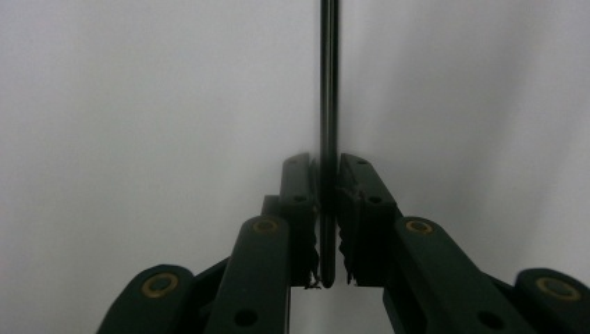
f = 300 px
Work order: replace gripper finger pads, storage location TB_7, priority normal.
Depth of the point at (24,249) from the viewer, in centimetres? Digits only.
11.1
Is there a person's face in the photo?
No, there isn't.
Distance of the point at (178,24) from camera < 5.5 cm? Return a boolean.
False
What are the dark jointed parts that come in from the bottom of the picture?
They are the fingers of a gripper.
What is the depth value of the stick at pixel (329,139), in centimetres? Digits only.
9.9
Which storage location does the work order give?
TB_7
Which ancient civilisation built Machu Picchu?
The Inca built Machu Picchu in the 15th century.
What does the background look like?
It is a plain, pale grey-white surface with soft shadows.
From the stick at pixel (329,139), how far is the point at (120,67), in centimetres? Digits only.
7.3
